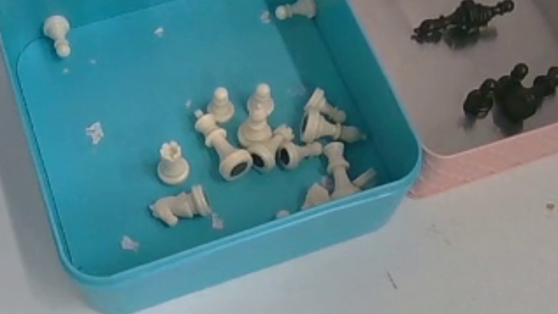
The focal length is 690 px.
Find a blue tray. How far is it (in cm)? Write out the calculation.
Position in the image: (169, 14)
Endpoints: (34, 154), (375, 57)
Size in the image = √((375 - 34)² + (154 - 57)²) = 355 px
Actual size ≈ 19.7 cm
Depth = focal length · actual size / size in the image = 690 · 19.7 / 355 = 38.3 cm
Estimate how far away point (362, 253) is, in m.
0.378
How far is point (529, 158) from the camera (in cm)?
38.9
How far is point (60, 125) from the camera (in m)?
0.398
